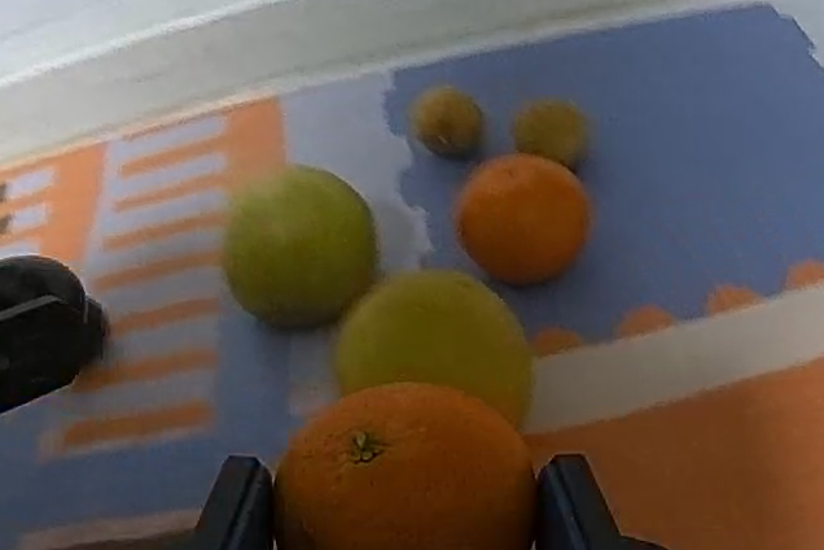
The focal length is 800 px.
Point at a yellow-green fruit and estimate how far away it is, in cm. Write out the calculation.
Position in the image: (424, 326)
Edges: (343, 321), (533, 357)
Size in the image = sqrt((533 - 343)^2 + (357 - 321)^2) = 193 px
Real size ≈ 4.5 cm
Distance = focal length * real size / size in the image = 800 * 4.5 / 193 = 18.7 cm
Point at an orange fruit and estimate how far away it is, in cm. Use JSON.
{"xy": [402, 489], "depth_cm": 10.4}
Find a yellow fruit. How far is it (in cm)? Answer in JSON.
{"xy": [445, 121], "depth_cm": 28.8}
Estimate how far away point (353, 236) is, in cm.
23.3
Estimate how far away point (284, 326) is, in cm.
24.2
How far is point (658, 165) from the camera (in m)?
0.273
